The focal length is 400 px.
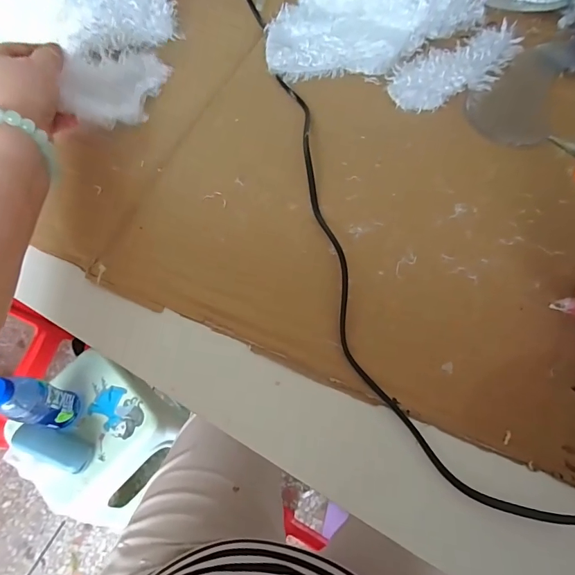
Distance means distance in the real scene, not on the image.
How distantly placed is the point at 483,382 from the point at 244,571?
213 millimetres

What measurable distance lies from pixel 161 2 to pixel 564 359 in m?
0.51

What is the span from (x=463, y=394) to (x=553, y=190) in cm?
18.7

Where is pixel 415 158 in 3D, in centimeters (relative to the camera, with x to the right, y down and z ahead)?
(11.1, -11.2, 35.1)

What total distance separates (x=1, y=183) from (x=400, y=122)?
0.32 metres

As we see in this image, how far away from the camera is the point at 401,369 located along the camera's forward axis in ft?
0.89

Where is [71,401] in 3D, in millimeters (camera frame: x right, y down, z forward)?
(-407, 214, 758)

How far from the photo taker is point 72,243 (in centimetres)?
33.7

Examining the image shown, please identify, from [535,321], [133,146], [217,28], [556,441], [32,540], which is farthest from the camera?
[32,540]

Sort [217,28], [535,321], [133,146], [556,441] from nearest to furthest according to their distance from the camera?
[556,441]
[535,321]
[133,146]
[217,28]

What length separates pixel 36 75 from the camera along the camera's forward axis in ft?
1.01

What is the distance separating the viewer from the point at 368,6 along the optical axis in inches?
15.70

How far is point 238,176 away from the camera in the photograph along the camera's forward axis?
13.85 inches

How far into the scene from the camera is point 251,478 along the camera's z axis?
0.45 meters

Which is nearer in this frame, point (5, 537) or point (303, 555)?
point (303, 555)

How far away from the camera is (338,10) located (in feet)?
1.36

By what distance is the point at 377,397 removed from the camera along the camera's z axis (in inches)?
10.43

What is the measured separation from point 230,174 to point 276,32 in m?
0.18

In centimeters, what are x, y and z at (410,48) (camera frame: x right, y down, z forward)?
(12.2, -23.7, 40.1)

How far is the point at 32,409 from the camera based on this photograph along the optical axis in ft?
2.17

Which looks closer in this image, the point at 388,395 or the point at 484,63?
the point at 388,395

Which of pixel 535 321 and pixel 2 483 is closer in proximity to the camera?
pixel 535 321

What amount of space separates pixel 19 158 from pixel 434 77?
0.34 m
